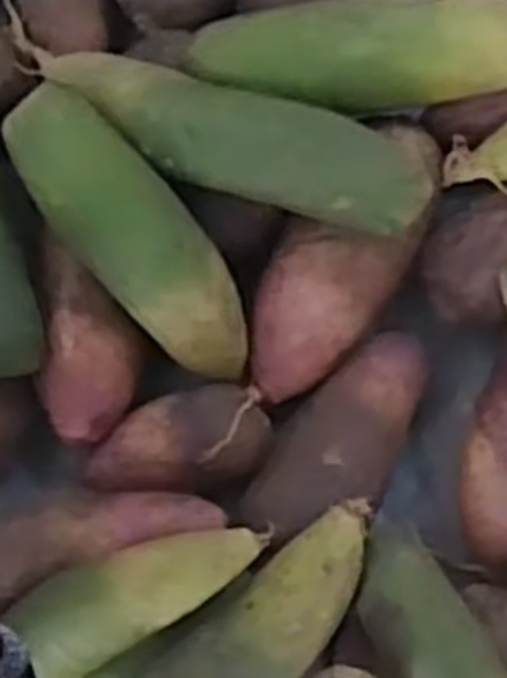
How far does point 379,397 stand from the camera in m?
0.609

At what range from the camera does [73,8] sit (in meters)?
0.671

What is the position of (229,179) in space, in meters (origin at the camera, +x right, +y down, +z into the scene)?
(-0.012, -0.082, 0.581)

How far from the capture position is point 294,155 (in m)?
0.566

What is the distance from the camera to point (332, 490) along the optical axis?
59.4 centimetres

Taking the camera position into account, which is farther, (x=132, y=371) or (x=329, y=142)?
(x=132, y=371)

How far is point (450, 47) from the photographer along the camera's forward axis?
1.936ft

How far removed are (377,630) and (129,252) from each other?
235mm

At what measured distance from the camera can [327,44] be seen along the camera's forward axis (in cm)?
58.7

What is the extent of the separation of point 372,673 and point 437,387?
0.183 meters

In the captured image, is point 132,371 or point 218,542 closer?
point 218,542

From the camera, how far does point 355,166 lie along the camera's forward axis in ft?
1.842

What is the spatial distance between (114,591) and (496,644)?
205 mm

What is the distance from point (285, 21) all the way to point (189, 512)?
266 millimetres

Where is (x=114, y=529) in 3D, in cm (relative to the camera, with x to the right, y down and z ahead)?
(-7.6, 10.4, 58.9)

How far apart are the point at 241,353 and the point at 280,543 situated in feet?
0.365

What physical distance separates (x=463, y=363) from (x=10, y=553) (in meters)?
0.282

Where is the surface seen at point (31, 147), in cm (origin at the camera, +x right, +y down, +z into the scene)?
(-11.0, -9.4, 55.4)

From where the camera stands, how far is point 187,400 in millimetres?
608

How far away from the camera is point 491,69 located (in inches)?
23.46
